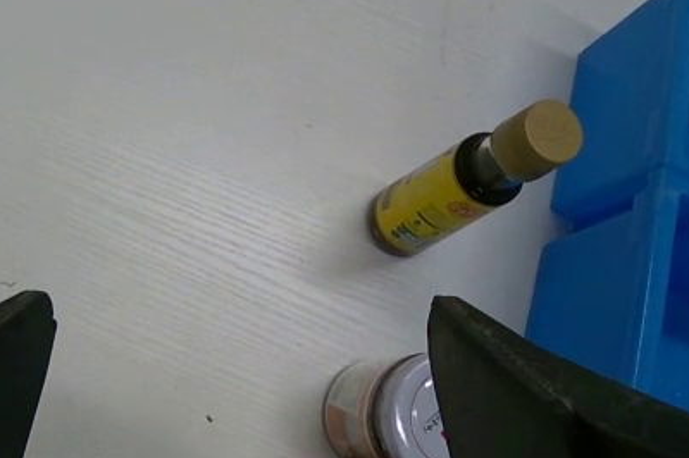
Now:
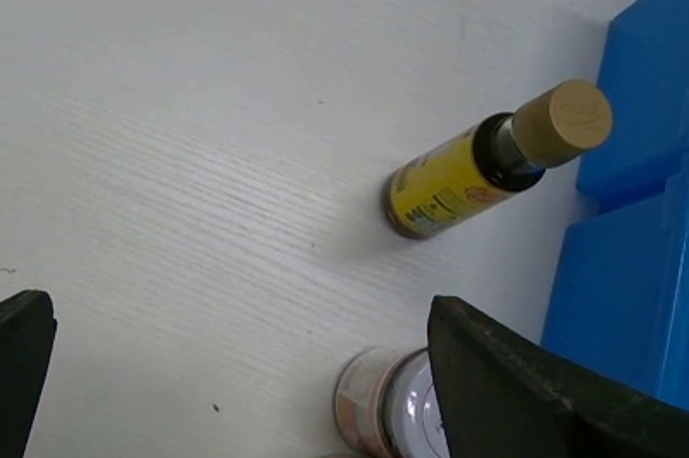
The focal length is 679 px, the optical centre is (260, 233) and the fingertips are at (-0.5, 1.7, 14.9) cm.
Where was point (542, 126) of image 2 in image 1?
[518, 142]
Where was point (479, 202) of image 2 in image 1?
[461, 217]
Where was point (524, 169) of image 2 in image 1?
[503, 184]
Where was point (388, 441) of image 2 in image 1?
[378, 445]
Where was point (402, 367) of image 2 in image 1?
[389, 374]
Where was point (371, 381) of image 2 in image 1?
[360, 389]
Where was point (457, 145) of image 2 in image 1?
[439, 163]
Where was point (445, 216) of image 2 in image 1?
[428, 231]
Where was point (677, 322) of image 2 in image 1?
[647, 335]
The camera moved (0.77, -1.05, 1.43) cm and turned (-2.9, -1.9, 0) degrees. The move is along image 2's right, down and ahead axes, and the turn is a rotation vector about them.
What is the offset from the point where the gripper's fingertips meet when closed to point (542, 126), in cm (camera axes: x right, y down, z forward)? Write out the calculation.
Match in image 1: (518, 142)
Lens distortion: small
With the camera's turn undone = (518, 142) rotated by (2.9, 1.9, 0) degrees = (546, 105)
Parallax in y = 105 - 126 = -21 px
Pixels from centre = 105 - 233 = -128 px
Depth = (focal length * move down - pixels from centre * move ahead) / parallax = (679 * (-1.05) - (-128) * 1.43) / (-21) = (-712.95 - (-183.04)) / (-21) = -529.91 / (-21) = 25.2 cm
Right of the camera = (x - centre x) * depth / focal length = (542 - 260) * 25.2 / 679 = 10.5 cm
Down from the camera = (y - centre y) * depth / focal length = (126 - 233) * 25.2 / 679 = -4.0 cm
Offset = (right, down, depth) - fingertips = (10.5, -4.0, 25.2) - (-0.5, 1.7, 14.9) = (11.0, -5.7, 10.3) cm
Would closing now pinch that exact spot? no
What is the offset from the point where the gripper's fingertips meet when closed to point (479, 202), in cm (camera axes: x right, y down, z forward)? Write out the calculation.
Match in image 1: (461, 217)
Lens distortion: small
With the camera's turn undone = (461, 217) rotated by (2.9, 1.9, 0) degrees = (486, 182)
Parallax in y = 182 - 202 = -20 px
Pixels from centre = 182 - 233 = -51 px
Depth = (focal length * move down - pixels from centre * move ahead) / parallax = (679 * (-1.05) - (-51) * 1.43) / (-20) = (-712.95 - (-72.93)) / (-20) = -640.02 / (-20) = 32.0 cm
Right of the camera = (x - centre x) * depth / focal length = (479 - 260) * 32.0 / 679 = 10.3 cm
Down from the camera = (y - centre y) * depth / focal length = (202 - 233) * 32.0 / 679 = -1.5 cm
Offset = (right, down, depth) - fingertips = (10.3, -1.5, 32.0) - (-0.5, 1.7, 14.9) = (10.8, -3.2, 17.1) cm
Would closing now pinch that exact spot? no
